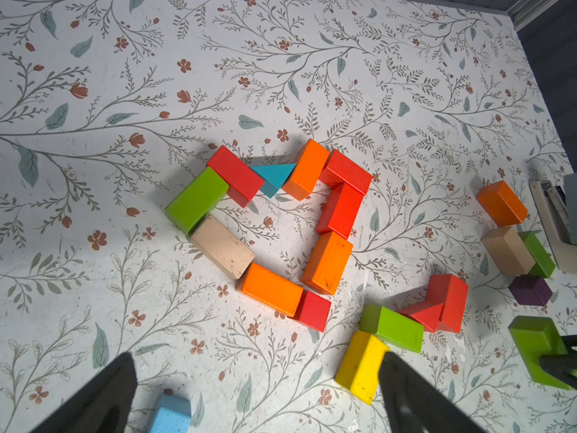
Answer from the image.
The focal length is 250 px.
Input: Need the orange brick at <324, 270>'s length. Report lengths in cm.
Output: 6.2 cm
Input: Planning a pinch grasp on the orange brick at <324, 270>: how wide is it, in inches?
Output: 1.5 in
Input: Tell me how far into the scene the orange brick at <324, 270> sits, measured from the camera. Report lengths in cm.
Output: 26.5 cm
